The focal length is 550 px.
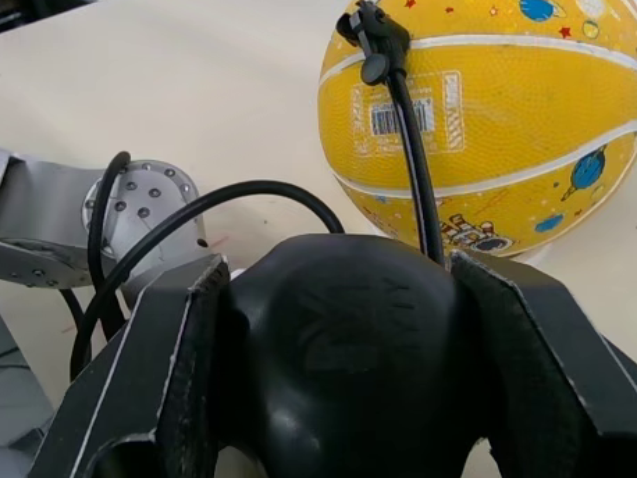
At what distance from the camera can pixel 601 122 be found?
24.1cm

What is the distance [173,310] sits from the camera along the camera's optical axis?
0.07 metres

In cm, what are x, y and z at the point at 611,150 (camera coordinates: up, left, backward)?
(4.0, -13.1, -25.0)

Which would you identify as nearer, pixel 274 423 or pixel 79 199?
pixel 274 423

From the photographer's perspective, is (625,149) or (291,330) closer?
(291,330)

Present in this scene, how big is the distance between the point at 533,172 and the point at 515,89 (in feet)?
0.12

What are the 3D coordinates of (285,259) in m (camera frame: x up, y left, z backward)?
(-0.003, 0.005, -0.087)

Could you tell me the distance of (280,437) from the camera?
0.230 feet

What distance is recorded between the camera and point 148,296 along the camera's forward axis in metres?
0.07

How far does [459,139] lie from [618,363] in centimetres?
18.5

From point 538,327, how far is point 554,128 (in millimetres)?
193

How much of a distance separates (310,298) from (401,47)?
176 mm

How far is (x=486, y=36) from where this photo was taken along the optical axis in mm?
232

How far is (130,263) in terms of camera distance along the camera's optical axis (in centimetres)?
21.1

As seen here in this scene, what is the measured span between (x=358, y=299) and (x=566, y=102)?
0.20 meters

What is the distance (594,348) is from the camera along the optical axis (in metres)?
0.07

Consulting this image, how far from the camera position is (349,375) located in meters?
0.07

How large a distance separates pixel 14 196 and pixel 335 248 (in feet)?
0.71

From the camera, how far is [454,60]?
23.3 centimetres

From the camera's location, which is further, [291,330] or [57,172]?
[57,172]

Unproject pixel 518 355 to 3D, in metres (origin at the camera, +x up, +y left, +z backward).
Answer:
(-0.015, -0.026, -0.072)
